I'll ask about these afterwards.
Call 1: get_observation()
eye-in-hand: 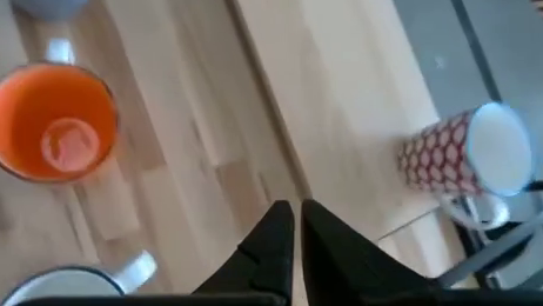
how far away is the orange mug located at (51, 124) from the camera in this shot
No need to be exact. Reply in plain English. In this image, the depth of the orange mug located at (51, 124) is roughly 0.31 m.
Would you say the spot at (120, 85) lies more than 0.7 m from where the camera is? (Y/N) N
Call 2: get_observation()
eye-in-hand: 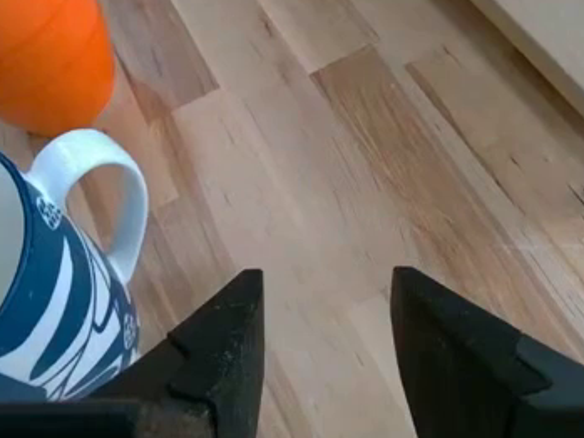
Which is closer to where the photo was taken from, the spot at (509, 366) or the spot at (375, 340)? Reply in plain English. Between the spot at (509, 366) and the spot at (375, 340), the one that comes first in depth is the spot at (509, 366).
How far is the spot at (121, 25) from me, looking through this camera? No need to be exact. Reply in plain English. Measured from the camera, the spot at (121, 25) is 0.32 m away.
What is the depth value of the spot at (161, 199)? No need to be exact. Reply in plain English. The spot at (161, 199) is at a depth of 0.27 m.
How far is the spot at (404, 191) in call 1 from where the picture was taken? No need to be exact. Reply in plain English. By my estimate, the spot at (404, 191) in call 1 is 0.43 m from the camera.
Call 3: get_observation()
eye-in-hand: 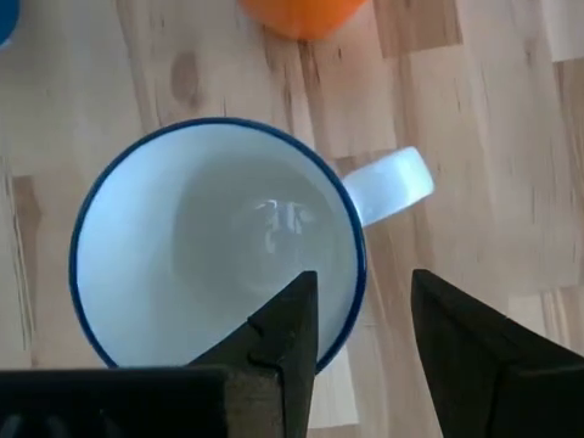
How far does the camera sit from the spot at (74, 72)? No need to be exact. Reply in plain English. The spot at (74, 72) is at a depth of 0.24 m.
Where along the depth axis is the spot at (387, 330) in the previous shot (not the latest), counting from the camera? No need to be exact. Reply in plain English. From the lens, the spot at (387, 330) in the previous shot (not the latest) is about 0.23 m away.
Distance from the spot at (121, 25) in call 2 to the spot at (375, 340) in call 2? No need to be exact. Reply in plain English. A straight line from the spot at (375, 340) in call 2 to the spot at (121, 25) in call 2 would be 0.23 m long.
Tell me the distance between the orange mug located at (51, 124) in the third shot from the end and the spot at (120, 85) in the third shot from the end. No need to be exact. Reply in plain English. The orange mug located at (51, 124) in the third shot from the end and the spot at (120, 85) in the third shot from the end sit about 0.09 m from each other.
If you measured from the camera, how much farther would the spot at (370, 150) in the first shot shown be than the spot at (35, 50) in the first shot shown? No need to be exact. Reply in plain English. Subtracting the depth of the spot at (35, 50) in the first shot shown from that of the spot at (370, 150) in the first shot shown gives 0.06 m.
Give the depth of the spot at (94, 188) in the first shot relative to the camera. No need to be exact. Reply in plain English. From where the picture was taken, the spot at (94, 188) in the first shot is about 0.35 m away.
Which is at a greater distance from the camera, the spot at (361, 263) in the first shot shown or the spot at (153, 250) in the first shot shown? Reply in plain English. As for the spot at (361, 263) in the first shot shown and the spot at (153, 250) in the first shot shown, the farther away is the spot at (153, 250) in the first shot shown.
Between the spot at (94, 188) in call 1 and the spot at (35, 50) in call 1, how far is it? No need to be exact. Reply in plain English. distance from the spot at (35, 50) in call 1 to the spot at (94, 188) in call 1 is roughly 0.14 m
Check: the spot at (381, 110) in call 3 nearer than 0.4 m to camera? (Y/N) Y
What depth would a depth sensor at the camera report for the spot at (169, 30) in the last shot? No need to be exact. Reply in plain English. Along the camera's viewing axis, the spot at (169, 30) in the last shot is 0.23 m out.
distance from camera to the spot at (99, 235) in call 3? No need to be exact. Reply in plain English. The camera sees the spot at (99, 235) in call 3 at a depth of 0.12 m.
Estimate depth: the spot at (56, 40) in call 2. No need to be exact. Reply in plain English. The spot at (56, 40) in call 2 sits 0.23 m from the camera.
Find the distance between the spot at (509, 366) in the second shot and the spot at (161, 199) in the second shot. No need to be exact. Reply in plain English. Straight-line distance, the spot at (509, 366) in the second shot to the spot at (161, 199) in the second shot: 0.22 m.
